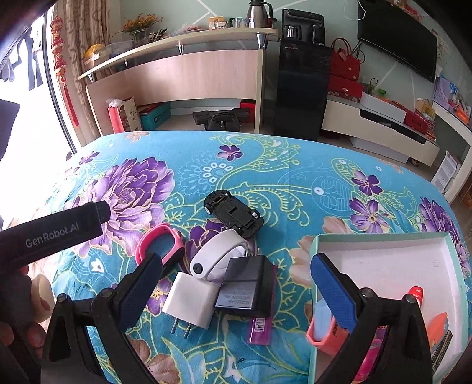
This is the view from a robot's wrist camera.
Turn this picture upside down. Is the pink wristband at pixel (160, 243) then on the left or right of the purple lighter at pixel (261, 328)? Answer: right
If the photo were flipped upside down, which of the purple lighter at pixel (261, 328) or the white wristband at pixel (218, 254) would end up nearer the top edge? Answer: the purple lighter
If someone said the pink wristband at pixel (160, 243) is nearer the camera than the purple lighter at pixel (261, 328), would they be right or wrong? Answer: wrong
Sorting objects by depth in ascending order, with depth measured from the camera, which comes last, the black adapter at pixel (248, 287) or the pink wristband at pixel (160, 243)? Answer: the pink wristband
Would shifting the black adapter at pixel (248, 287) a little to the left in the picture bring it closer to the pink wristband at pixel (160, 243) there? Answer: yes
